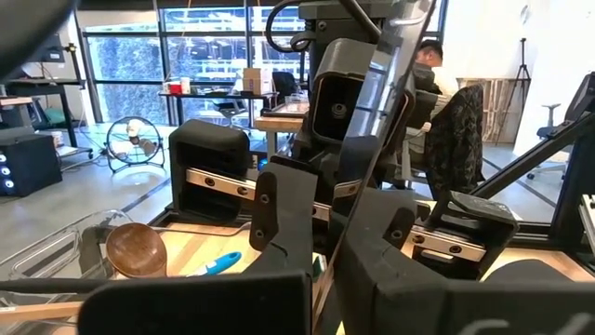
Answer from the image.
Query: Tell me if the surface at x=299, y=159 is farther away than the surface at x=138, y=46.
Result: no
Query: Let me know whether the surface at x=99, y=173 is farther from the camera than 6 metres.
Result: no
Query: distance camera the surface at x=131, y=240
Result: 0.33 metres
